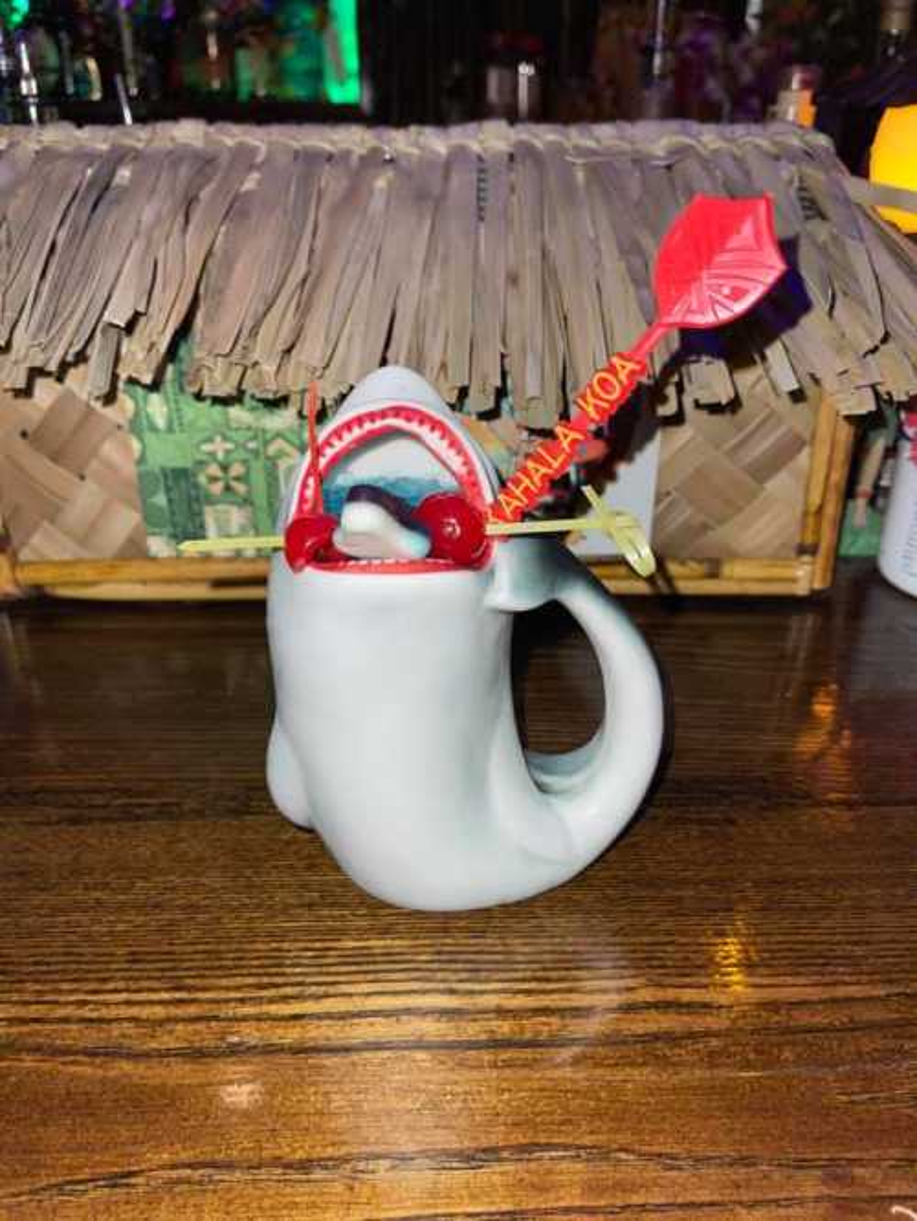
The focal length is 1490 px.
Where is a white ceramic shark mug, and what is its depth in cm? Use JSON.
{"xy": [441, 686], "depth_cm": 45.2}
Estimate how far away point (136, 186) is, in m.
0.61
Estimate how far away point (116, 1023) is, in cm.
45.4
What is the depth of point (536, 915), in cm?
49.6
